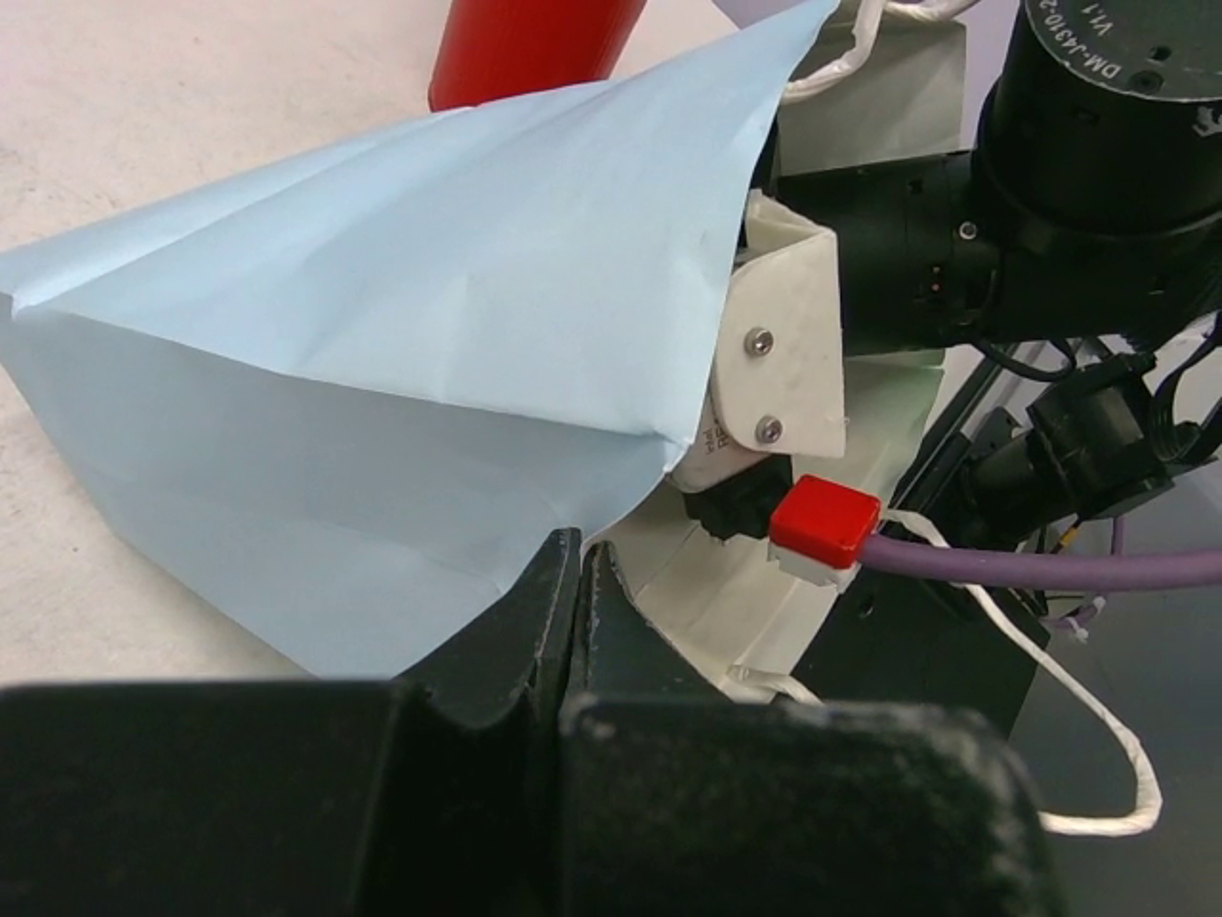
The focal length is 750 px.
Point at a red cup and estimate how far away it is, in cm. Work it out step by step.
Pixel: (503, 46)
Opposite edges: (440, 55), (619, 55)
Size in the image = 619 - 440 = 179 px
True size ≈ 11.2 cm
Depth = focal length × true size / size in the image = 750 × 11.2 / 179 = 46.9 cm
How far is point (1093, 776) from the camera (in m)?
0.48
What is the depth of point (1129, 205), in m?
0.15
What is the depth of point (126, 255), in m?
0.21
